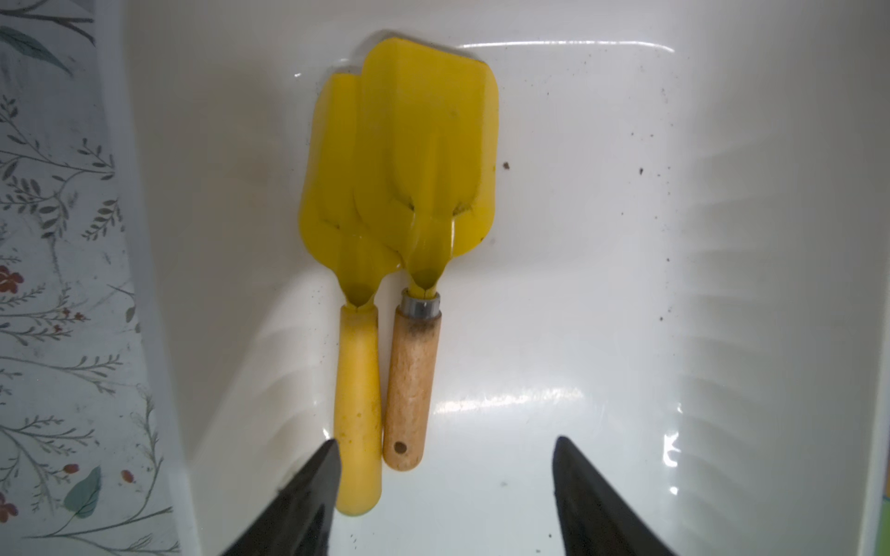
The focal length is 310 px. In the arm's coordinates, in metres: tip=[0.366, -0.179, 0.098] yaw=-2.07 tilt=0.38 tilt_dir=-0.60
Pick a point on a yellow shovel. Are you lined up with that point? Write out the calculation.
Yellow shovel: at (428, 99)
Spot straight below the gripper: (439, 364)
Gap right in the image ≈ -0.005 m
Gap up in the image ≈ 0.117 m
Image right, in the arm's axes = (cos(yaw), sin(yaw)) = (cos(-2.07), sin(-2.07)) = (-0.479, -0.878)
Image up, in the arm's axes = (-sin(yaw), cos(yaw)) = (0.878, -0.479)
Move = gap right * image right + gap up * image up = -0.005 * (-0.479, -0.878) + 0.117 * (0.878, -0.479) = (0.105, -0.052) m
Target = tip + move = (0.366, -0.179) + (0.105, -0.052) = (0.471, -0.231) m
Length of the move = sqrt(0.105^2 + (-0.052)^2) = 0.117 m
Lined up (within 0.02 m)? 0.117 >= 0.02, so no
